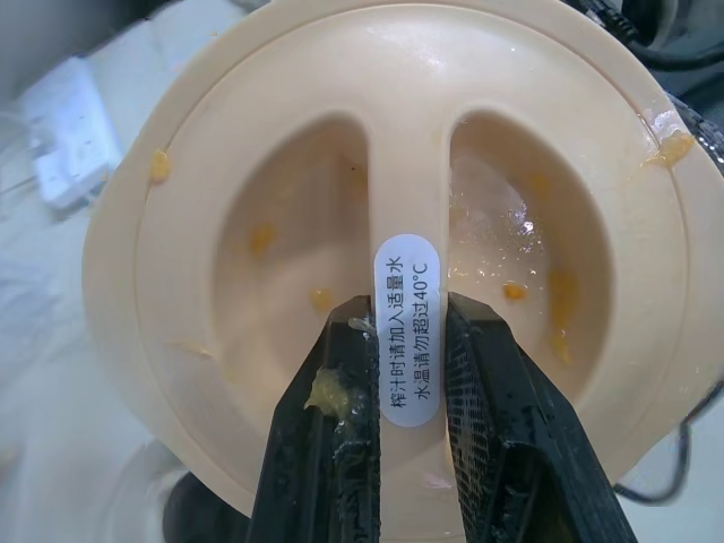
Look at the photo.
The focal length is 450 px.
Question: Which of these is closer to the viewer: pixel x=153, y=37 or pixel x=439, y=467?
Answer: pixel x=439, y=467

Question: What's the depth of pixel x=397, y=312 in this frame (meters)? Leave out the unit.
Answer: 0.089

Question: What's the z-distance of pixel x=68, y=72 from the camera (meters)? Leave out the unit.
Answer: 0.510

Question: Estimate how far pixel x=397, y=312 lies from pixel x=68, y=72 in the physical scene. In meters, please. Leave out the unit.
Answer: 0.595

Question: Estimate the camera's range to pixel x=404, y=240. In meters, please. Leave out the unit.
Answer: 0.090

Question: please estimate depth for pixel x=378, y=80
In meters, please. Leave out the unit.
Answer: 0.095

